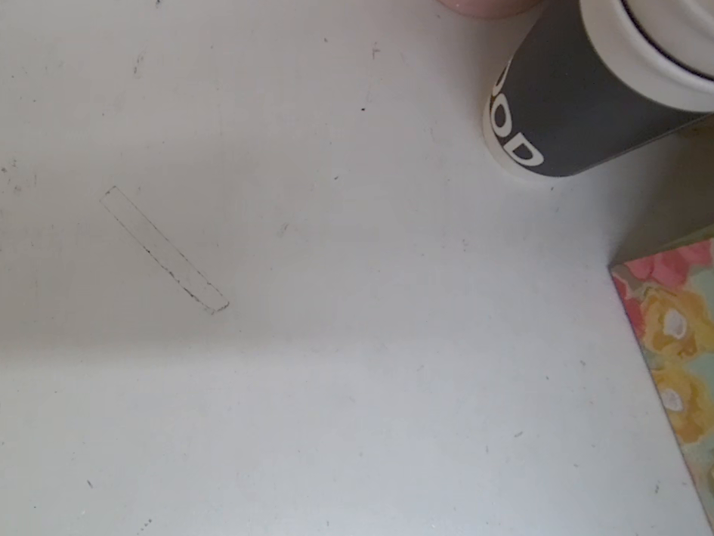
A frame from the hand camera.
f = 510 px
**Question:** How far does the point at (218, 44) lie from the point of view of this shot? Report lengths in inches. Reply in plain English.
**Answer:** The depth of the point at (218, 44) is 11.4 inches.

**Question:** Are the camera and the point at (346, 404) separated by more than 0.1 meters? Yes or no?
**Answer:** Yes.

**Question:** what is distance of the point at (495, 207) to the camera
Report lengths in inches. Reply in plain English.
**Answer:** The point at (495, 207) sits 12.2 inches from the camera.

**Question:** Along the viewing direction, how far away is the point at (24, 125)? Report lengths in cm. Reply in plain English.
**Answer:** The point at (24, 125) sits 25.3 centimeters from the camera.

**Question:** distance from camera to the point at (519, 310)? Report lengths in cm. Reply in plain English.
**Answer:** Measured from the camera, the point at (519, 310) is 30.3 centimeters away.

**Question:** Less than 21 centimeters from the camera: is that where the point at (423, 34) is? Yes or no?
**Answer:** No.

